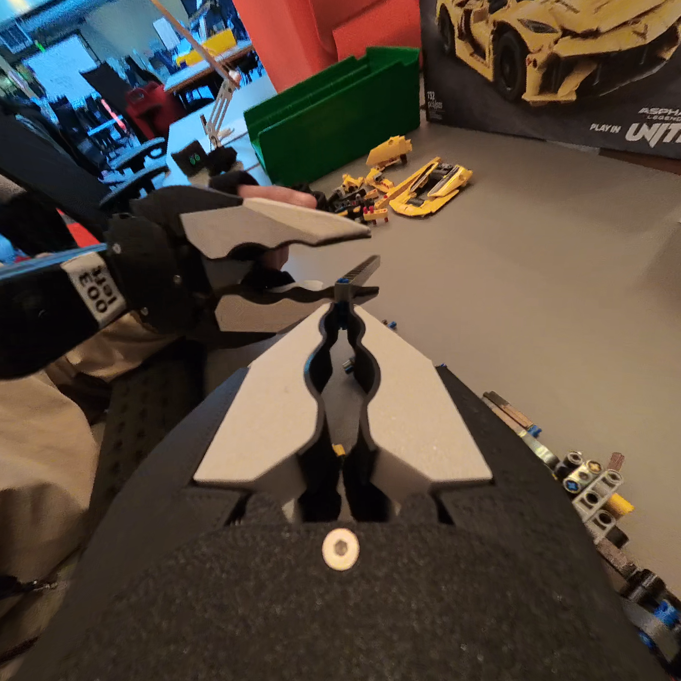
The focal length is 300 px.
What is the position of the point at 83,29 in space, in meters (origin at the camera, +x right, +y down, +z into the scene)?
(-3.675, -4.447, 4.419)

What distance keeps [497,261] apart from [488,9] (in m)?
0.32

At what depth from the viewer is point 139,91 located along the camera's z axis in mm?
2371

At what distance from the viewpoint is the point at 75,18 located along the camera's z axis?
14.303 ft

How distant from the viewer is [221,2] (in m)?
3.15

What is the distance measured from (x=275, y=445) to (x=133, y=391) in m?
0.31

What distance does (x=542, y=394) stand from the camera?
202 mm

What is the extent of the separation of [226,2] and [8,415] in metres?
4.76

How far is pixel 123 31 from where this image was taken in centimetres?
457.3

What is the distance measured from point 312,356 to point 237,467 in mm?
42

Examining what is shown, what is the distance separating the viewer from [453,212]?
0.36 m

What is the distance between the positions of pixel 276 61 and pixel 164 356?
828mm

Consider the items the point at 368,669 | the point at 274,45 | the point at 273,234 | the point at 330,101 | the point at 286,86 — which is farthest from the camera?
the point at 286,86

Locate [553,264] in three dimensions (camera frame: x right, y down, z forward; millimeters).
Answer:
(188, -67, 264)

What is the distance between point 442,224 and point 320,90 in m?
0.48

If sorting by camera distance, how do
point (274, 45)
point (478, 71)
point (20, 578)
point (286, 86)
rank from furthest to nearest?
point (286, 86), point (274, 45), point (478, 71), point (20, 578)

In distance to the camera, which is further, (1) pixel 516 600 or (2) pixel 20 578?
(2) pixel 20 578

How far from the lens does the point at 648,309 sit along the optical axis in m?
0.21

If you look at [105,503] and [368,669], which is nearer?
[368,669]

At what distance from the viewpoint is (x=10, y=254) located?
234.6 cm

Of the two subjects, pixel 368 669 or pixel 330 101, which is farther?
pixel 330 101

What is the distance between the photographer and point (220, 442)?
7.2 centimetres

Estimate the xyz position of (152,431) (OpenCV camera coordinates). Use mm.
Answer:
(-165, 81, 270)
